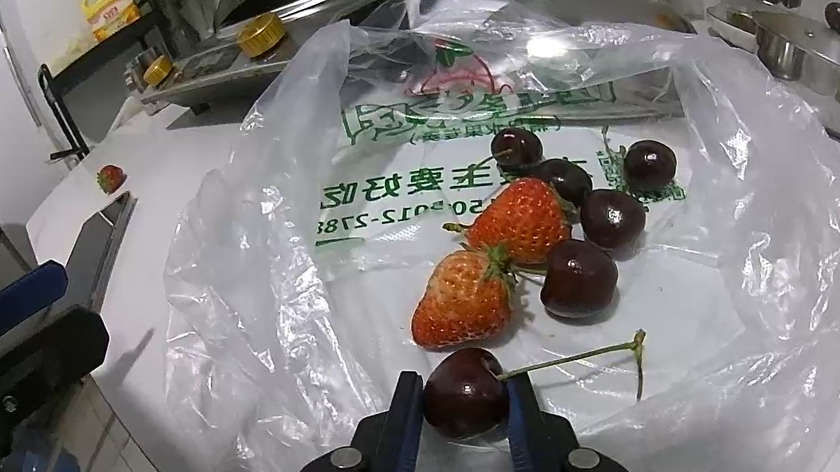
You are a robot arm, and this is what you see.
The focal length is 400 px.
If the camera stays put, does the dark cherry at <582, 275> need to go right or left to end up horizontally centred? left
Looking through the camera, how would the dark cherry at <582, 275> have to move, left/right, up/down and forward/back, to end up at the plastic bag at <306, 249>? 9.9cm left, 1.0cm up, 1.0cm forward
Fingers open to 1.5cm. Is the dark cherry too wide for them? yes
